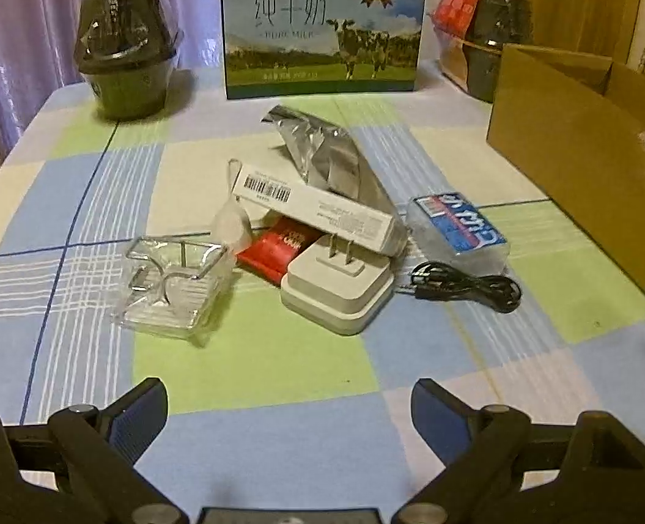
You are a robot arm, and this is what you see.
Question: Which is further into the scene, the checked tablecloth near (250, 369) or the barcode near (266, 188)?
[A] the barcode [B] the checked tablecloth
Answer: A

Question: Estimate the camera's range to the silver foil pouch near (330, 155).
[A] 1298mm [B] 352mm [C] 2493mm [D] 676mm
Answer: B

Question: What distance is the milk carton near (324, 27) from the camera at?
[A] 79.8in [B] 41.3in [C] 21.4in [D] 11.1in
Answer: C

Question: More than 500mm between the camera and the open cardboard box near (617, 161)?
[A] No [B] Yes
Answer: A

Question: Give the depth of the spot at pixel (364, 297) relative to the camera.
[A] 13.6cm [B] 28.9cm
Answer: B

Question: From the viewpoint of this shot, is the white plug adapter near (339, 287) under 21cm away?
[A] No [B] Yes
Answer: A

